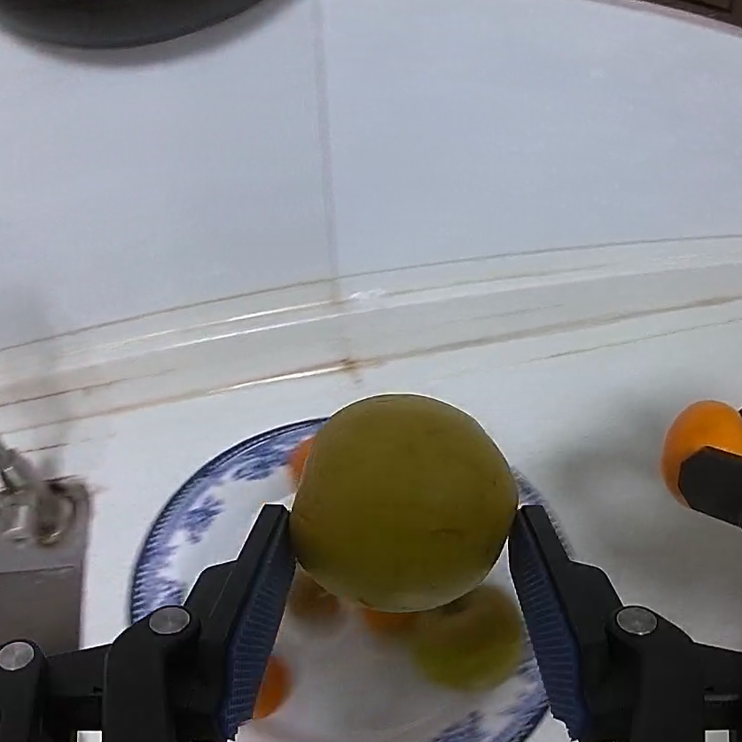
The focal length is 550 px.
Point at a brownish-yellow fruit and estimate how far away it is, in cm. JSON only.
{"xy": [405, 503], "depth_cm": 10.1}
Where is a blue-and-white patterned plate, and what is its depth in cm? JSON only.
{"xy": [361, 738], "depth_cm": 19.3}
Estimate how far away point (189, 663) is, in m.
0.070
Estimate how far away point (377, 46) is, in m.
0.255
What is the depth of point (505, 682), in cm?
20.8
